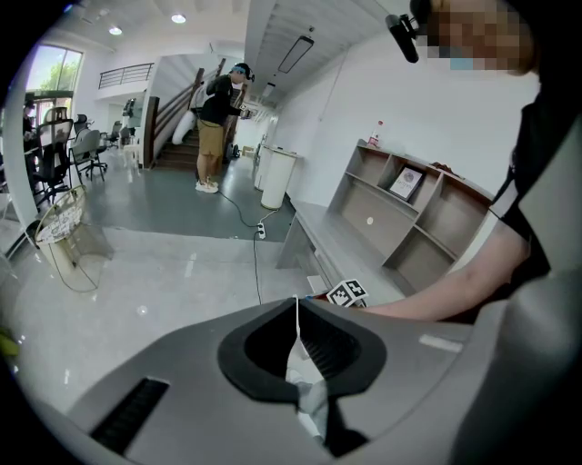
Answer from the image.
Question: Let me know the depth of the spot at pixel (x=387, y=149).
Answer: 0.68 m.

Question: Point to a white bin, then give the depth in meters.
Answer: (x=277, y=177), 1.62 m

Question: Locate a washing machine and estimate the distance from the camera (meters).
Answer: I can't tell, because I don't see any washing machine.

Question: Tell me the distance between the camera and the person at (x=216, y=119).
Answer: 1.22 m.

